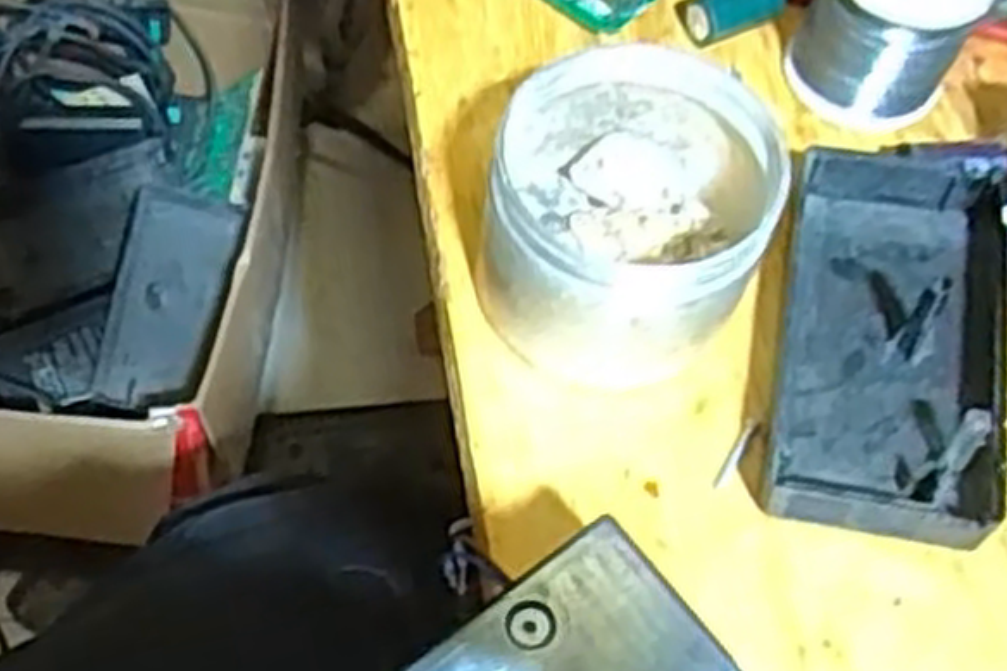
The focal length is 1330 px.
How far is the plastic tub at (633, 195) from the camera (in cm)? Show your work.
Edges: (631, 43), (631, 389)
Real size ≈ 10.5 cm
Size in pixels = 389 - 43 = 346 px
Distance = focal length × real size / size in pixels = 1330 × 10.5 / 346 = 40.4 cm
